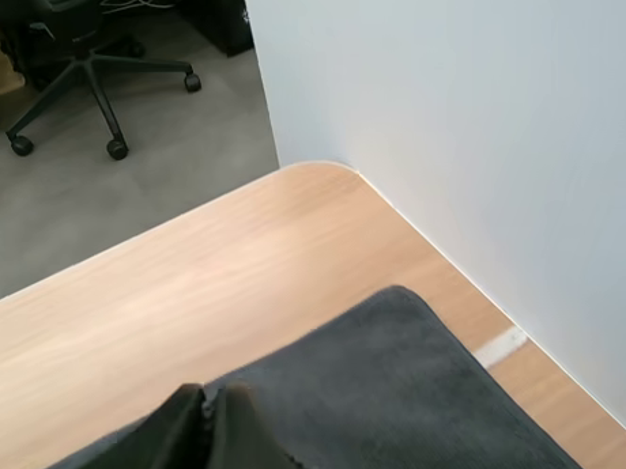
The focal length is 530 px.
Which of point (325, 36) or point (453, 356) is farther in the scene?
point (325, 36)

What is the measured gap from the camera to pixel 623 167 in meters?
0.211

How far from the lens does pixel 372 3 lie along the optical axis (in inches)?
12.01

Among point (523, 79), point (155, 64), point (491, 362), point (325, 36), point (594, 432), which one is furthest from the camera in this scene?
point (155, 64)

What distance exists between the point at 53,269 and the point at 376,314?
1.232 meters

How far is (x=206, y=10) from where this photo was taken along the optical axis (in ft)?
6.613

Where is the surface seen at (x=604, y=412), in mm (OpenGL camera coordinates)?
(153, -94, -282)

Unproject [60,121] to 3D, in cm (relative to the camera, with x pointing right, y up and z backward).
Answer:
(-88.1, 39.5, -179.6)

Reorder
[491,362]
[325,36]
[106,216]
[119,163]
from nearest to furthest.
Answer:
[491,362] → [325,36] → [106,216] → [119,163]

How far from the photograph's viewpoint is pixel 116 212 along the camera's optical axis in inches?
57.06

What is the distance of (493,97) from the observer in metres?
0.256

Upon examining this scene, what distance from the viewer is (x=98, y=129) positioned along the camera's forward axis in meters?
1.737

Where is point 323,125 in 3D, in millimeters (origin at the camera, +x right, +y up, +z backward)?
(8, 89, -441)

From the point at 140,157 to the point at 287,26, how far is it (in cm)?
129.9

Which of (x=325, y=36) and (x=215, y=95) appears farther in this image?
(x=215, y=95)

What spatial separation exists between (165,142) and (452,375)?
150.4cm

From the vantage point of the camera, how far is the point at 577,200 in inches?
9.41

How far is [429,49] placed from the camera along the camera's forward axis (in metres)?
0.280

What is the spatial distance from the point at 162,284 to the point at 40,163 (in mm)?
1518

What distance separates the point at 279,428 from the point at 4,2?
1.636 metres

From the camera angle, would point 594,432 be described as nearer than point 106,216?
Yes

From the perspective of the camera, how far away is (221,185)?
1.477 m

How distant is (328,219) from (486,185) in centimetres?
13.2
